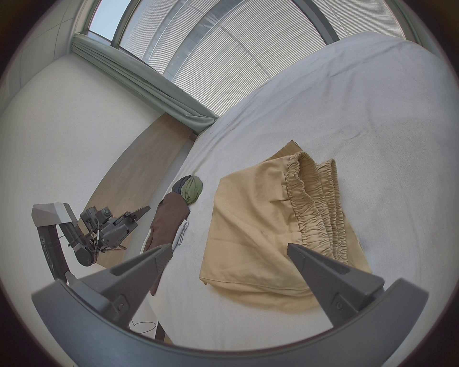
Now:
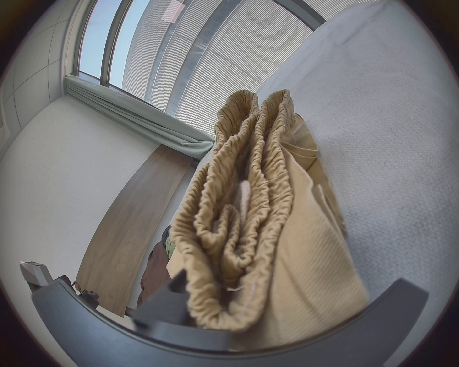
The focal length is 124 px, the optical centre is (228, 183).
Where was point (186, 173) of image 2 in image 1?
[184, 144]
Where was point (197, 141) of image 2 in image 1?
[199, 115]
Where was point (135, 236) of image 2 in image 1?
[136, 194]
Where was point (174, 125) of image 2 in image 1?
[181, 97]
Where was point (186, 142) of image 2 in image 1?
[190, 114]
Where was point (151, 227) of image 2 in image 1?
[151, 187]
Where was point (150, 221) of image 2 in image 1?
[150, 181]
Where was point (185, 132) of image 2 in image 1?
[190, 105]
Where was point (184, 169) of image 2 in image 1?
[183, 139]
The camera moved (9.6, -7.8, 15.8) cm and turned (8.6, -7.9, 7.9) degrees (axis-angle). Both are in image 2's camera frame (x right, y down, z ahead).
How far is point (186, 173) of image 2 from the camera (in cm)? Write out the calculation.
Same point in image 1: (184, 144)
Lens distortion: small
With the camera's turn undone = (184, 144) rotated by (-8.6, 7.9, -7.9) degrees = (200, 170)
Disparity in x = 200 - 186 = 14 px
Pixels from centre = 200 - 228 = -28 px
Depth = (focal length * move right - pixels from centre * move ahead) / disparity = (124 * 9.6 - (-28) * 15.8) / 14 = (1190.4 - (-442.4)) / 14 = 1632.8 / 14 = 116.6 cm
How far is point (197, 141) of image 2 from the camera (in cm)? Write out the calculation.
Same point in image 1: (199, 115)
Lens distortion: too large to triangulate
Depth by eye: about 111.4 cm
